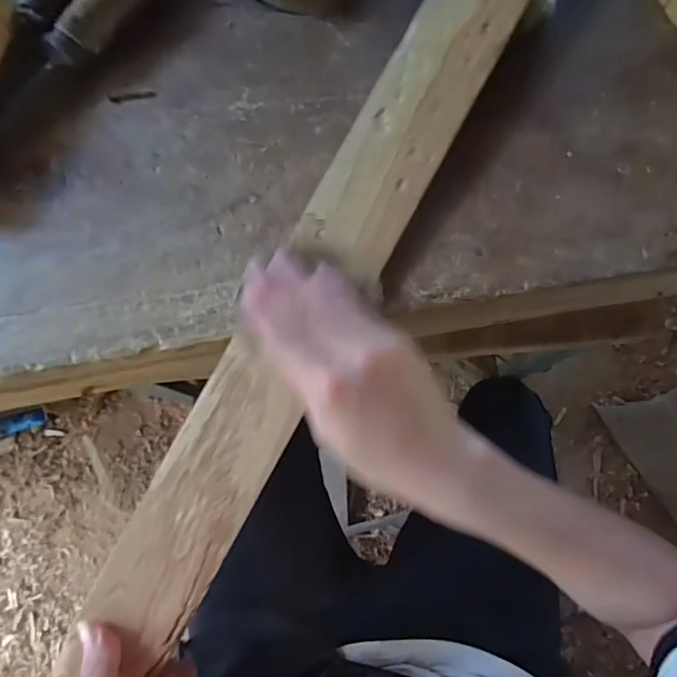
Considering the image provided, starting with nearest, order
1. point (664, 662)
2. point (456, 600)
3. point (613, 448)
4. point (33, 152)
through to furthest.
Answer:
point (664, 662), point (33, 152), point (456, 600), point (613, 448)

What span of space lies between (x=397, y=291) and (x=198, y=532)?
20.5 cm

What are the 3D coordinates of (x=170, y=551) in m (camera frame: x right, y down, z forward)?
(-0.104, 0.138, 0.322)

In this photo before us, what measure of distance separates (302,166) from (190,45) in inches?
4.33

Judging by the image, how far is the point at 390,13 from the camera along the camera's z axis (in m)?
0.40

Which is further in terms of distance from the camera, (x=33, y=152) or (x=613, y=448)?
(x=613, y=448)

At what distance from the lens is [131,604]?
318 mm

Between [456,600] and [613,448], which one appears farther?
[613,448]

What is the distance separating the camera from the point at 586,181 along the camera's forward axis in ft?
1.20

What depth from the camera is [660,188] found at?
35.9 centimetres

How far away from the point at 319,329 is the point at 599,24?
33.8 cm

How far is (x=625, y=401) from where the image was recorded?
1.05 m

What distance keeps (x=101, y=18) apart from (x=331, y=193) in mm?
181

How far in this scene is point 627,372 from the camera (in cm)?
106.7

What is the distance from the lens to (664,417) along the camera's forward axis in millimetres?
1010

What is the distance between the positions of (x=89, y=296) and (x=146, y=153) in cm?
10.4

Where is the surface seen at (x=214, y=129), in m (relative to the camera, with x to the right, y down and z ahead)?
(-0.079, -0.139, 0.377)

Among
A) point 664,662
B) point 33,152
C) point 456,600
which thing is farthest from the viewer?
point 456,600

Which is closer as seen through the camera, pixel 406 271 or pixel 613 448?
pixel 406 271

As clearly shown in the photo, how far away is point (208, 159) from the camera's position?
0.37m

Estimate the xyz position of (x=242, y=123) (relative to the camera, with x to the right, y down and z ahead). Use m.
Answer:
(-0.061, -0.145, 0.378)

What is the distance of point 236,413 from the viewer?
1.087ft

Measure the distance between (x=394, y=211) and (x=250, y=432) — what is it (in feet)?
0.58
